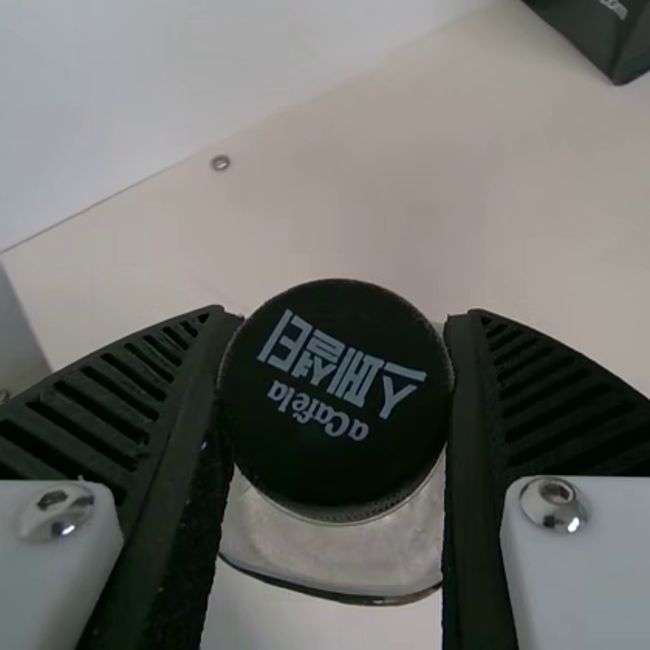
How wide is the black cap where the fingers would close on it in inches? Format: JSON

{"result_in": 1.5}

